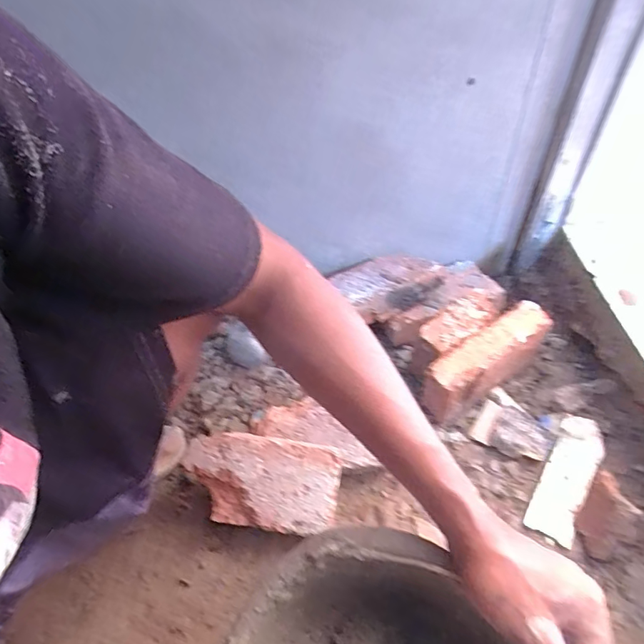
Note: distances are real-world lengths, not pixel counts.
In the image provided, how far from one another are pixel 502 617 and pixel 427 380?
333 millimetres

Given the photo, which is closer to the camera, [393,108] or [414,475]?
[414,475]

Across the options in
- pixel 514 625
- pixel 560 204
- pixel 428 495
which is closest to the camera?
pixel 514 625

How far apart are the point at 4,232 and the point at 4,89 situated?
58mm

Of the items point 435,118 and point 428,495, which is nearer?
point 428,495

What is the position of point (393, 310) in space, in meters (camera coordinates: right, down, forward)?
(0.113, -0.019, 0.724)

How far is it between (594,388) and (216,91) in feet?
2.166

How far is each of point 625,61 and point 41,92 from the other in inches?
25.19

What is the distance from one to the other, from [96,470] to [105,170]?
259mm

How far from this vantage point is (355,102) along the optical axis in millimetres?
587

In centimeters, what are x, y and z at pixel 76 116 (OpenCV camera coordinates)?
(-11.1, -9.3, 20.9)

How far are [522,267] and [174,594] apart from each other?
0.718 metres

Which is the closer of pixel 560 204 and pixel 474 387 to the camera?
pixel 474 387

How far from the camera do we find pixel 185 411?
71.1 cm

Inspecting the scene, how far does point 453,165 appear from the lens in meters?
0.689

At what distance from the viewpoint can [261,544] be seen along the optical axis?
1.839ft

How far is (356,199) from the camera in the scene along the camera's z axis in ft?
2.332

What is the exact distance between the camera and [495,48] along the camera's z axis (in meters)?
0.508

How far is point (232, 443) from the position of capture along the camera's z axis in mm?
549

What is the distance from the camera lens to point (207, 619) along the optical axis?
51.4 centimetres

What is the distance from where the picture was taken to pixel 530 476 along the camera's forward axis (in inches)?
24.02

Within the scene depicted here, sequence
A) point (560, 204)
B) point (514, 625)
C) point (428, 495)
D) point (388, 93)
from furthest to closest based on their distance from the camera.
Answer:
point (560, 204) > point (388, 93) > point (428, 495) > point (514, 625)

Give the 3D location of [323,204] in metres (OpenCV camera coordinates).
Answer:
(0.003, -0.181, 0.710)
